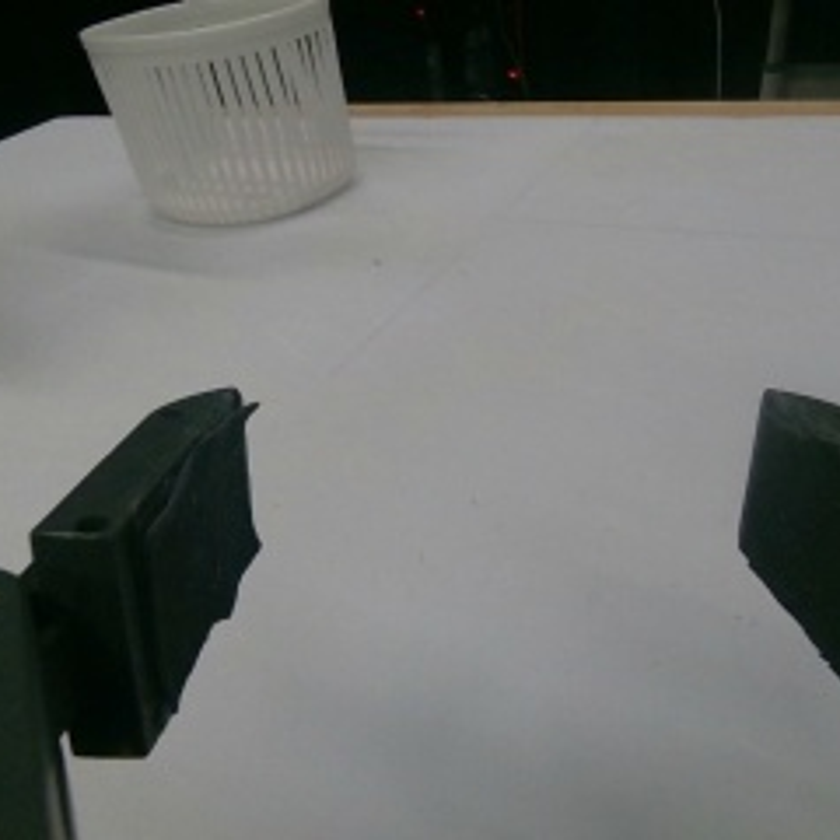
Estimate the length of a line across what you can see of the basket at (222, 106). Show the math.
Physical size: about 11.4 cm
Edge pixels: (120, 131), (340, 89)
Size in pixels = sqrt((340 - 120)^2 + (131 - 89)^2) = 224 px
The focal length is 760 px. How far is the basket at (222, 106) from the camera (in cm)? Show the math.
Distance from the camera = focal length * physical size / size in pixels = 760 * 11.4 / 224 = 38.7 cm
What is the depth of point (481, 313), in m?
0.28
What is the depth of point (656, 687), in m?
0.16
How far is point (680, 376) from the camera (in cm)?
23.8
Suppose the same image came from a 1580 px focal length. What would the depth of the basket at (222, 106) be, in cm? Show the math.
Distance from the camera = focal length * physical size / size in pixels = 1580 * 11.4 / 224 = 80.4 cm
